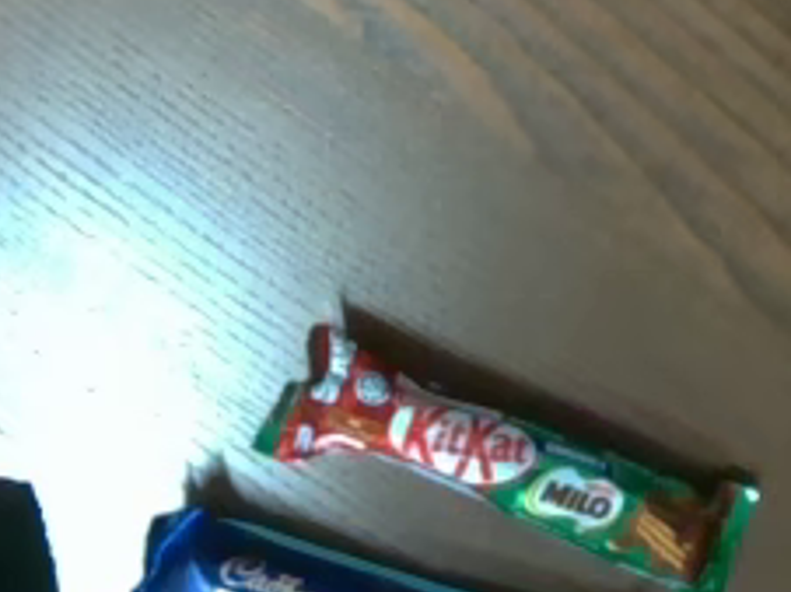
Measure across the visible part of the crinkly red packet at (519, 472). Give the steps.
Real span ~ 13.6 cm
Edges: (288, 385), (734, 554)
Span in the image = sqrt((734 - 288)**2 + (554 - 385)**2) = 477 px
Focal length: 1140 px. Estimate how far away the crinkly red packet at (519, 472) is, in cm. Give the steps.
Distance from the camera = focal length * real span / span in the image = 1140 * 13.6 / 477 = 32.5 cm
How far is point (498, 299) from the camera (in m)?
0.33
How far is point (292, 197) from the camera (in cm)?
32.4
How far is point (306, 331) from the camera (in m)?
0.33
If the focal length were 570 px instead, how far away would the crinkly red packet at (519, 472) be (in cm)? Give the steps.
Distance from the camera = focal length * real span / span in the image = 570 * 13.6 / 477 = 16.3 cm
